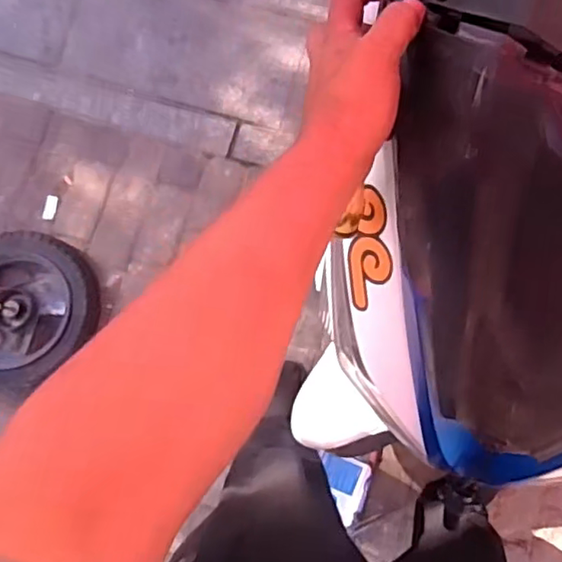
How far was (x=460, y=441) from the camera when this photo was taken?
23.66 inches

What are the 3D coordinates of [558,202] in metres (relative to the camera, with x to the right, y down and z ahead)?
(0.180, -0.050, 0.352)

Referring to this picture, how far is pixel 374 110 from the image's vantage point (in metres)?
0.373

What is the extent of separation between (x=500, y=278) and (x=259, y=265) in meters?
0.186

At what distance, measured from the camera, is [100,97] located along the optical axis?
1.622 metres

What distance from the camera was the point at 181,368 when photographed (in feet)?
1.049

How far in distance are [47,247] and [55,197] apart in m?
0.146

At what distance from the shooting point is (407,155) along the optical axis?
0.435m

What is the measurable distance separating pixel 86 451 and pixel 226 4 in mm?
1551

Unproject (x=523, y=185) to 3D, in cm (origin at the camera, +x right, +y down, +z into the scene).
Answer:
(16.0, -6.2, 36.1)

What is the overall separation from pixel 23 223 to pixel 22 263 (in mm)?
127

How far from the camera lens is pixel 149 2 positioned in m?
1.635

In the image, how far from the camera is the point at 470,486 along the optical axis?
0.609 metres

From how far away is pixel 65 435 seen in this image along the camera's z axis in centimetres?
28.8

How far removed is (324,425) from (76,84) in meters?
1.139

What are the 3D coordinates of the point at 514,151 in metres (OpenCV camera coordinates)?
(0.149, -0.082, 0.348)

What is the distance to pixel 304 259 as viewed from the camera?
36.6 cm

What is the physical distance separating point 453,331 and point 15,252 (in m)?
1.303
